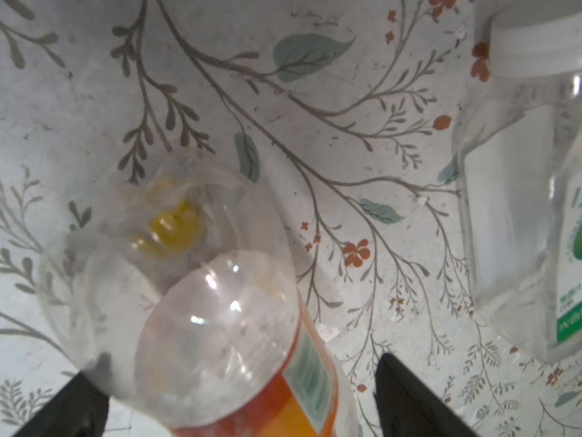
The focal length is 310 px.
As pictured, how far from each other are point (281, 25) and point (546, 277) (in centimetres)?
14.6

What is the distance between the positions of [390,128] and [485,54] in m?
0.050

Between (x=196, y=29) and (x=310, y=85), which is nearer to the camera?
(x=196, y=29)

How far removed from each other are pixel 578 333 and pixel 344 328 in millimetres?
109

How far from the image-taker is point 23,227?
0.296 feet

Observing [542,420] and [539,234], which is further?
[542,420]

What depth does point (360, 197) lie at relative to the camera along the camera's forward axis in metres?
0.144

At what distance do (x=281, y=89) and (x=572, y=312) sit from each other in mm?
167

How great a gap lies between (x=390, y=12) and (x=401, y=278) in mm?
119

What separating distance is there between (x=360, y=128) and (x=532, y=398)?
0.298 metres

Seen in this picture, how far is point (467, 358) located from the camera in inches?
9.29

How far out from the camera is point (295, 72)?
0.110 metres

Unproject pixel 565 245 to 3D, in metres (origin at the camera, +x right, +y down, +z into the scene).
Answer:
(0.108, 0.009, 0.144)

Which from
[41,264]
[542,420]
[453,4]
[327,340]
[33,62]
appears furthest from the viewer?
[542,420]

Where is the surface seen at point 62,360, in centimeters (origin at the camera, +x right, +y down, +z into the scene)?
(-9.3, 5.4, 11.4)

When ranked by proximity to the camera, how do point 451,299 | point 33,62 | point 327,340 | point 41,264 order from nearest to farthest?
1. point 33,62
2. point 41,264
3. point 327,340
4. point 451,299

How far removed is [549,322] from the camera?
16.5cm

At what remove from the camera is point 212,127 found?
104mm

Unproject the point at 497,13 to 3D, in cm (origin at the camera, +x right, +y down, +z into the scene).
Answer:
(8.3, -7.9, 13.7)

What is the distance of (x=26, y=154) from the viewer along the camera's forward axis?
83 mm

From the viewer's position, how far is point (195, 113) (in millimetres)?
100

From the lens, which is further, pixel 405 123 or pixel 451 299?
pixel 451 299

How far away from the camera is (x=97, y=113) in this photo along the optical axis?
87mm
